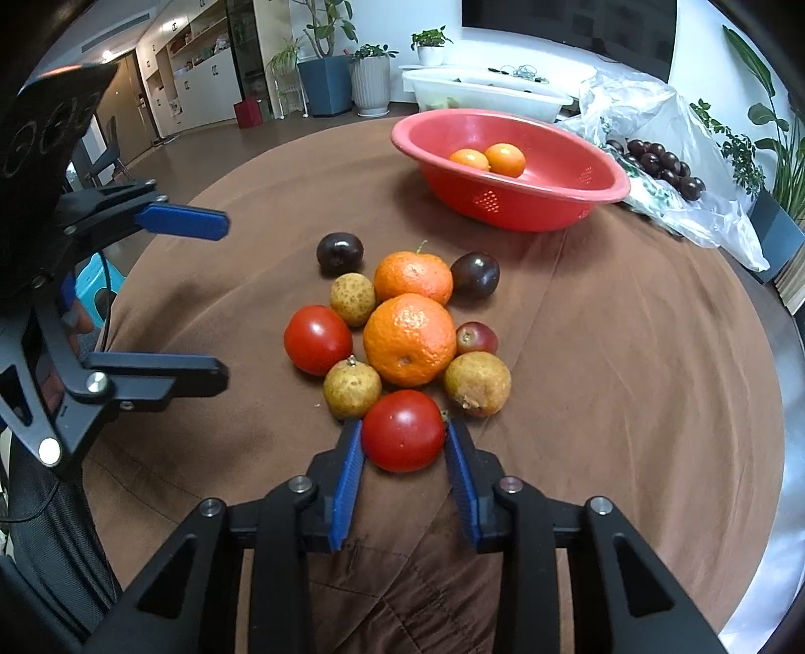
Which side of the photo is the red bowl seen at (x=568, y=175) on, right or left?
right

Switching sharp focus from the red tomato seen at (x=403, y=427) to the dark fruit seen at (x=339, y=253), should the focus distance move nearer or farther?
farther

